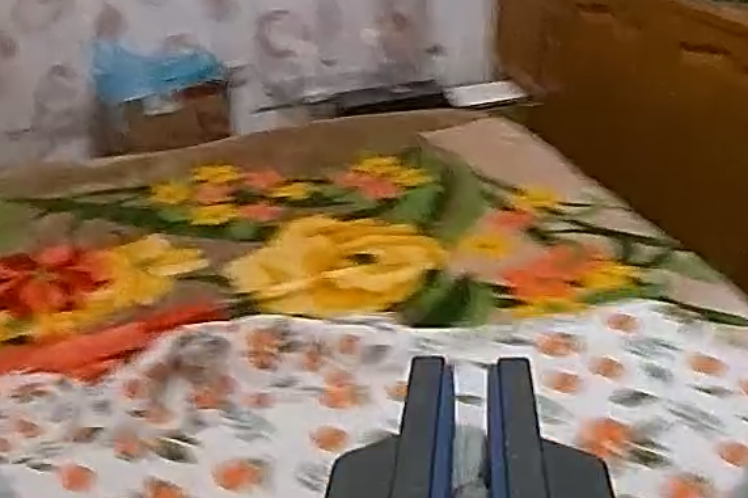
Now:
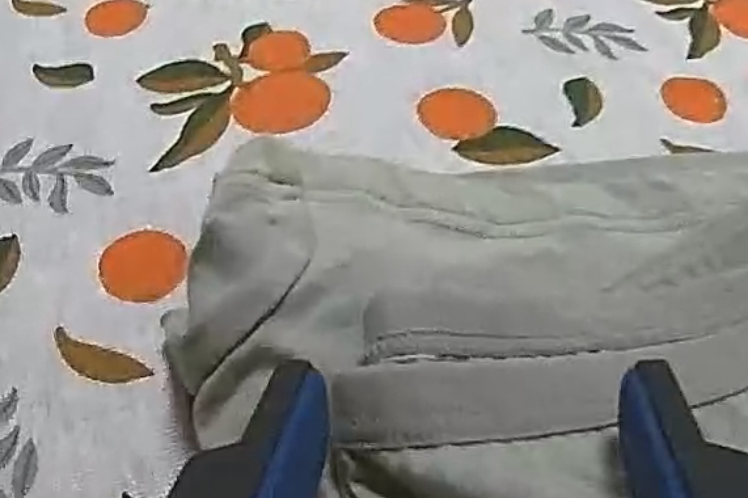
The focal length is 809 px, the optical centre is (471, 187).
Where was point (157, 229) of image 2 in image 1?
out of view
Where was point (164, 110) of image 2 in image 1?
out of view
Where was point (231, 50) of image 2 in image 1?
out of view
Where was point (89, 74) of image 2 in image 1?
out of view
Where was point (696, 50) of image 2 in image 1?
out of view
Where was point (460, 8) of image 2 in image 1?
out of view
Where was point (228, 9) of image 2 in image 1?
out of view
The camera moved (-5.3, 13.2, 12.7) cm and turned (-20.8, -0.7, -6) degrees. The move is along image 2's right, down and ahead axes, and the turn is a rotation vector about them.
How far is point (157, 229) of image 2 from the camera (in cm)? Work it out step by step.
Same point in image 1: out of view, so can't triangulate
Estimated depth ≈ 17.6 cm
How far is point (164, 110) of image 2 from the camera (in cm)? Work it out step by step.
Same point in image 1: out of view, so can't triangulate
Estimated depth ≈ 20.2 cm
